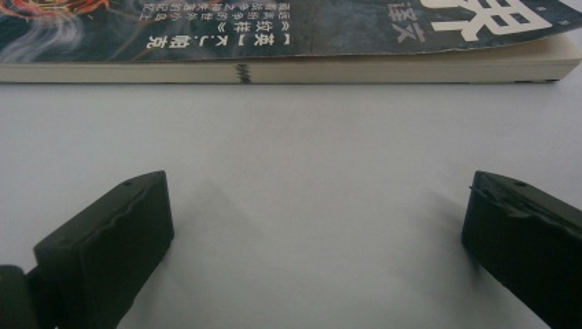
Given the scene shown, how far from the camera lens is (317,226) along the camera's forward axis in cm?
9.8

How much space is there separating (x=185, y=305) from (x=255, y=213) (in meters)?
0.03

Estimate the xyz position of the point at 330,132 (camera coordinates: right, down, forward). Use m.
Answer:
(0.015, -0.012, 0.114)

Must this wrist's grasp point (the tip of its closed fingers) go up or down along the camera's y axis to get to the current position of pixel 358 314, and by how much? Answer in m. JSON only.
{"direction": "down", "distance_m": 0.037}

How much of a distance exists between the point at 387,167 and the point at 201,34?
0.09m

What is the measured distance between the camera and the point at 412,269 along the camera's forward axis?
92mm

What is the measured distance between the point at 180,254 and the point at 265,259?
0.084 ft

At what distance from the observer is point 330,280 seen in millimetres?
91

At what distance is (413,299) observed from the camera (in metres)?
0.09

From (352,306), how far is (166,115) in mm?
95

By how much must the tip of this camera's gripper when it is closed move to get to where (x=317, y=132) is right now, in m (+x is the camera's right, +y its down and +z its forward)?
(0.002, -0.019, 0.001)

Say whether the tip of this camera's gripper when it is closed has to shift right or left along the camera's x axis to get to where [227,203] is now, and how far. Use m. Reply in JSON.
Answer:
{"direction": "left", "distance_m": 0.030}

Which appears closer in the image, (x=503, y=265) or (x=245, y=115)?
(x=503, y=265)

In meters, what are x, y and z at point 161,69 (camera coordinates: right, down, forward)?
(-0.051, -0.037, 0.116)

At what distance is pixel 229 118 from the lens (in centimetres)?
11.6

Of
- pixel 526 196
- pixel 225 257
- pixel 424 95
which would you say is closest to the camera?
pixel 526 196

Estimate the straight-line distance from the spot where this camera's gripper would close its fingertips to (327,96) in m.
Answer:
0.04

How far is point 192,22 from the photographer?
0.407 ft

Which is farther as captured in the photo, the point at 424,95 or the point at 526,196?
the point at 424,95

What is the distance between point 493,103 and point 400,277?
8.3cm

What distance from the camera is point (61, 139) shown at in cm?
11.3

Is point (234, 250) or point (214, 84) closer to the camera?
point (234, 250)

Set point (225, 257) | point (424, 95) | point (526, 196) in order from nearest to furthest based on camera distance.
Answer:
1. point (526, 196)
2. point (225, 257)
3. point (424, 95)

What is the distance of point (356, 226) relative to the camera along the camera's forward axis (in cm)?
9.8

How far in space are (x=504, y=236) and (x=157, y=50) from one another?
0.13 metres

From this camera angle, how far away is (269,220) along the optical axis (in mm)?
99

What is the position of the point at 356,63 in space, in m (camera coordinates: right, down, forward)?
(0.025, -0.039, 0.115)
